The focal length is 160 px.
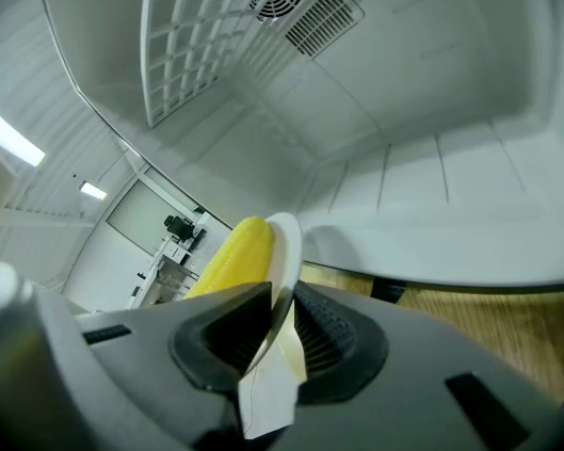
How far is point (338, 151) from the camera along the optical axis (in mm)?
260

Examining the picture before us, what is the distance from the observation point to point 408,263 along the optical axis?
101mm

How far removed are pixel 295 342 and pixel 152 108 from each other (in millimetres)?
341

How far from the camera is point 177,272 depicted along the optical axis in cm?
229.8

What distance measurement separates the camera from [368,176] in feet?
0.59

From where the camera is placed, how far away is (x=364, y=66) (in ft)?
0.43

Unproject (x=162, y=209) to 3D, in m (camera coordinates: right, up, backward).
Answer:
(-3.716, 0.427, -4.340)

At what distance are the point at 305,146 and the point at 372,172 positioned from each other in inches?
6.53

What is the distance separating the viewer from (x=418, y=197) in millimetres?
117

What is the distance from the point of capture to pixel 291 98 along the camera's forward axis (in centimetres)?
21.8

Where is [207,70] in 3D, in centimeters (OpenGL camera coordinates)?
(-11.0, 21.9, -15.9)

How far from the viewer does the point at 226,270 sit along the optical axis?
124 millimetres

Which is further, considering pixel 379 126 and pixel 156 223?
pixel 156 223

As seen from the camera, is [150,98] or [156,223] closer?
[150,98]

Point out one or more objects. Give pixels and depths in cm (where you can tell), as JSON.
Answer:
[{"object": "wire shelf", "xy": [210, 23]}, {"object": "corn", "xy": [226, 255], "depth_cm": 13.2}, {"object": "plate", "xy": [288, 241]}]

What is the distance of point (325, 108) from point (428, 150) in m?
0.16

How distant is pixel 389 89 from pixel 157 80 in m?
0.27

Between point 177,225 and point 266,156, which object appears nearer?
point 266,156
